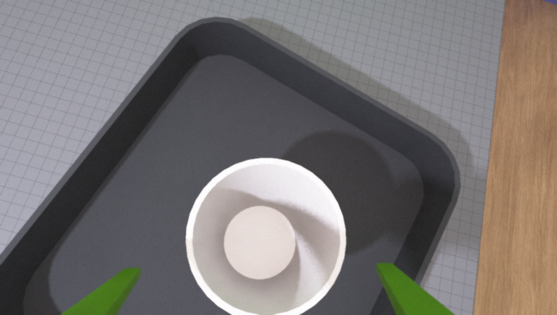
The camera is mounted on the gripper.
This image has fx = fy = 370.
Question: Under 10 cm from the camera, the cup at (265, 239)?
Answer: no

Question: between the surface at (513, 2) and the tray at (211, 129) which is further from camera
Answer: It would be the surface at (513, 2).

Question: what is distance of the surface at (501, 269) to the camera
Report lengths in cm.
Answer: 100.9 cm or so.

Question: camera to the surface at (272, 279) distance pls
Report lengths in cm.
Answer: The surface at (272, 279) sits about 26.1 cm away.

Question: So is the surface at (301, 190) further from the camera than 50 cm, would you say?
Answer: no

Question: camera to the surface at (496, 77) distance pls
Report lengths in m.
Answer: 0.337 m, roughly.

